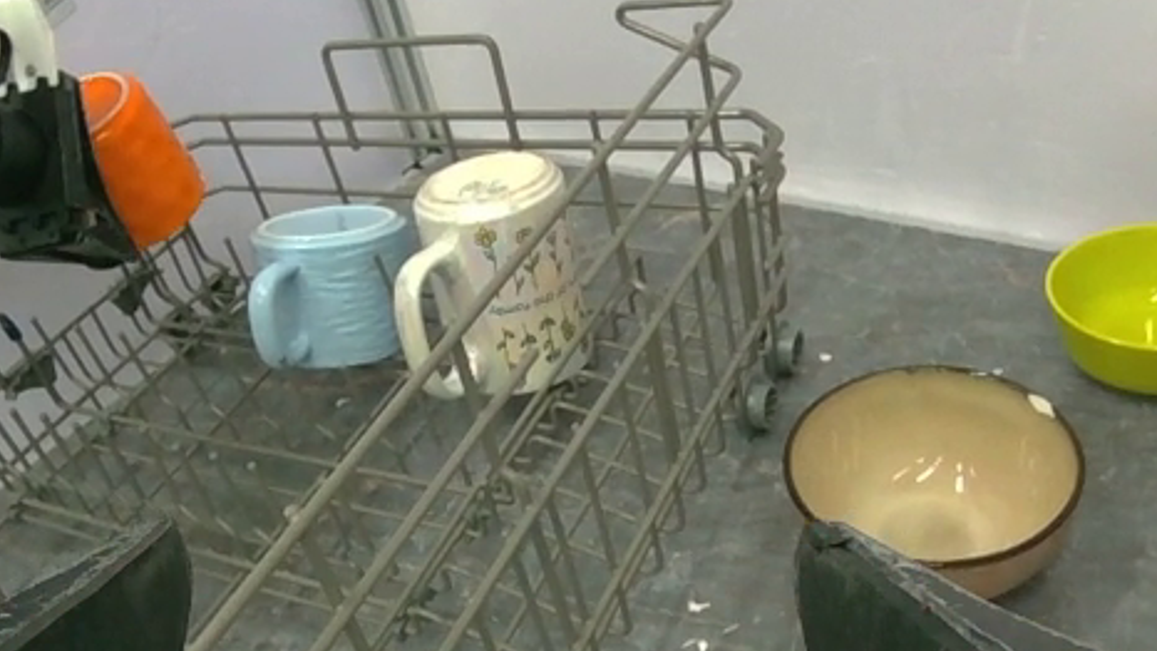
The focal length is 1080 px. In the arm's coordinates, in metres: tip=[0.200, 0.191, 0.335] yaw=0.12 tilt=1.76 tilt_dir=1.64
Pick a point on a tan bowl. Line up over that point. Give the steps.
Tan bowl: pixel (934, 455)
Spot straight below the gripper: below the image
Offset right in the image ~ 0.149 m
Offset up in the image ~ 0.298 m
Image right, in the arm's axes = (cos(yaw), sin(yaw)) = (cos(0.12), sin(0.12)) = (0.993, 0.120)
Image up, in the arm's axes = (-sin(yaw), cos(yaw)) = (-0.120, 0.993)
Move = offset right * image right + offset up * image up = 0.149 * (0.993, 0.120) + 0.298 * (-0.120, 0.993) = (0.112, 0.314) m
New position = tip + move = (0.200, 0.191) + (0.112, 0.314) = (0.312, 0.505) m
Distance to move = sqrt(0.112**2 + 0.314**2) = 0.333 m
Lined up before moving (within 0.02 m)? 0.333 >= 0.02, so no
